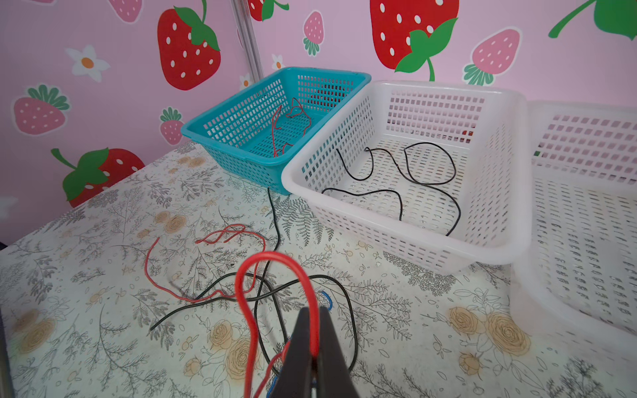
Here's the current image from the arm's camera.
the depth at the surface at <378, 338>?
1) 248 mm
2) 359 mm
1
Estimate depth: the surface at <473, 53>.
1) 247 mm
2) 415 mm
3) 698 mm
2
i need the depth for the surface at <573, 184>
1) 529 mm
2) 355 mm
2
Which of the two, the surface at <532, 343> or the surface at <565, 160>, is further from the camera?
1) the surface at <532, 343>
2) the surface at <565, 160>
2
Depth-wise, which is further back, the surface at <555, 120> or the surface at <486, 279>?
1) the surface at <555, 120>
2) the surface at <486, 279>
1
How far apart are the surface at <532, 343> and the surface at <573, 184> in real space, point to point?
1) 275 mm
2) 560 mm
1
